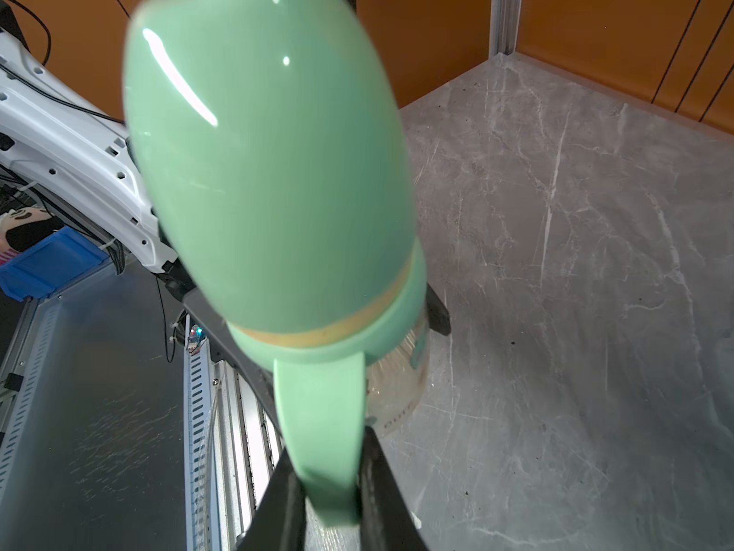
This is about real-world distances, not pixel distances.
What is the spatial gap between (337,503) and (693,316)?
46.0cm

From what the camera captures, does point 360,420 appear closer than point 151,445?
Yes

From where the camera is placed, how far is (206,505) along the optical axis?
0.367 metres

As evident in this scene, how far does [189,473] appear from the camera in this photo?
1.283 feet

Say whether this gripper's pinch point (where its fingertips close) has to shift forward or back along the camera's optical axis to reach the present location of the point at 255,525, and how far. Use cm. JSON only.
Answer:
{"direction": "back", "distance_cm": 3.7}

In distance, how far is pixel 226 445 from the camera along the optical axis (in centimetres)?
40.1

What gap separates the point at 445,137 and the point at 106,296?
79.5 cm

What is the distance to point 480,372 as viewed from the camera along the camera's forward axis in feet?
1.254

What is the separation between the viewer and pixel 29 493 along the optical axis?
42.2 centimetres

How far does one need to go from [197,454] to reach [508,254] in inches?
19.75

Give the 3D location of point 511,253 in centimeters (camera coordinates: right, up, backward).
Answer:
(19.8, 3.0, -45.8)

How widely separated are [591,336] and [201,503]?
19.64 inches

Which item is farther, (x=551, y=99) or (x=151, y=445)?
(x=551, y=99)

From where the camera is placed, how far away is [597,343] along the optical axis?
14.74 inches

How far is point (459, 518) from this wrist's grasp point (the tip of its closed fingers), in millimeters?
296

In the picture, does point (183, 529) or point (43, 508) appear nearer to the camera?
point (183, 529)

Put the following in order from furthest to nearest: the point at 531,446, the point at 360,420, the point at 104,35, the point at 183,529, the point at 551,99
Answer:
the point at 551,99 → the point at 104,35 → the point at 183,529 → the point at 531,446 → the point at 360,420

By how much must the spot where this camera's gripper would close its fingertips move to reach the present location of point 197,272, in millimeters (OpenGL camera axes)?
(-25, 49, 36)

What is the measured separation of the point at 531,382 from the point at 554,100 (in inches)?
19.87

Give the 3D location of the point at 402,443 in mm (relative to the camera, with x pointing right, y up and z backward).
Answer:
(37, -177, -360)

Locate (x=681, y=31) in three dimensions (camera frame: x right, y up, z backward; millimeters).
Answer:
(455, 333, -500)

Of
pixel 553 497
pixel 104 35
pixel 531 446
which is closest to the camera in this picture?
pixel 553 497

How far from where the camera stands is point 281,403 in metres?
0.071

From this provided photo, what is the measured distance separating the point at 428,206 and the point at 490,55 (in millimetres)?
481

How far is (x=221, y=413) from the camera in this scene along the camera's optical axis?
0.425 meters

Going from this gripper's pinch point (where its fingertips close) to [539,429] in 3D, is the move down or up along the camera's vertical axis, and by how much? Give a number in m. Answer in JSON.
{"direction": "down", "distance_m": 0.098}

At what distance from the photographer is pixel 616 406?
0.340 m
